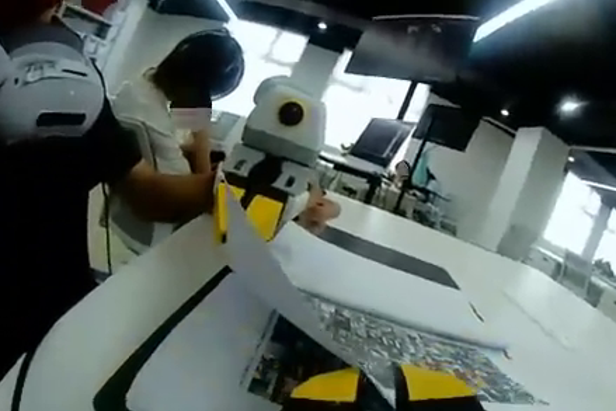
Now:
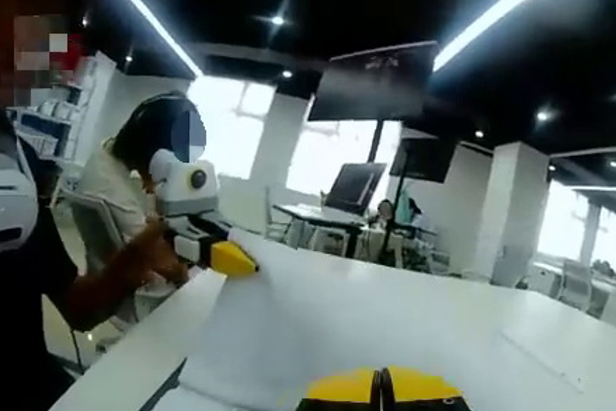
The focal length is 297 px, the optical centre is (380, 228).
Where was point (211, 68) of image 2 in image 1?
[245, 13]
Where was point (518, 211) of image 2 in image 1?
[531, 194]
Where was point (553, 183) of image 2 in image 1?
[569, 174]
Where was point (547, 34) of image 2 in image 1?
[587, 29]
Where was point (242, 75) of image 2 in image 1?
[275, 23]
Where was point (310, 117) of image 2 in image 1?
[347, 69]
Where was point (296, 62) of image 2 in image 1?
[335, 16]
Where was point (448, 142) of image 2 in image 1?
[473, 115]
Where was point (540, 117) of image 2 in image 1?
[565, 107]
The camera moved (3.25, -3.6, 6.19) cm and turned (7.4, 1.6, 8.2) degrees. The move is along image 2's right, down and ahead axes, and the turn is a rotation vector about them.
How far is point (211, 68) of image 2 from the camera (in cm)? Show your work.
In image 1: (245, 13)
Lens distortion: too large to triangulate
Depth ≈ 398.1 cm
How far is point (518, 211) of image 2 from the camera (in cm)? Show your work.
In image 1: (531, 194)
Lens distortion: too large to triangulate
Depth ≈ 435.9 cm
